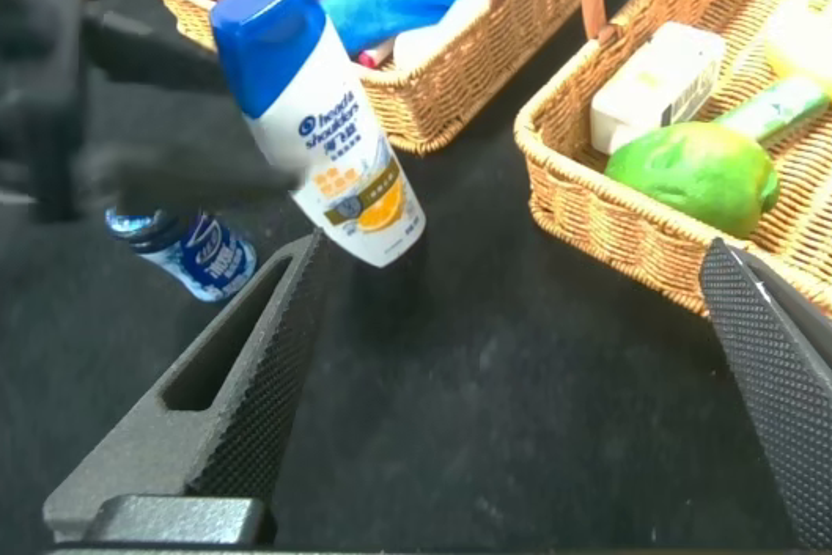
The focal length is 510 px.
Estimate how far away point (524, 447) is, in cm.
25.2
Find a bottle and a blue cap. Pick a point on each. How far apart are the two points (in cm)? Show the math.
Bottle: at (287, 66), depth ≈ 21.4 cm
Blue cap: at (266, 19), depth ≈ 20.0 cm
Difference across the image ≈ 1.3 cm
Depth difference = 21.4 - 20.0 = 1.4 cm
Distance = √(difference across the image² + depth difference²) = √(1.3² + 1.4²) = 1.9 cm
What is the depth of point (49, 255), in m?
0.401
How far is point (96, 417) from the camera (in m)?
0.314
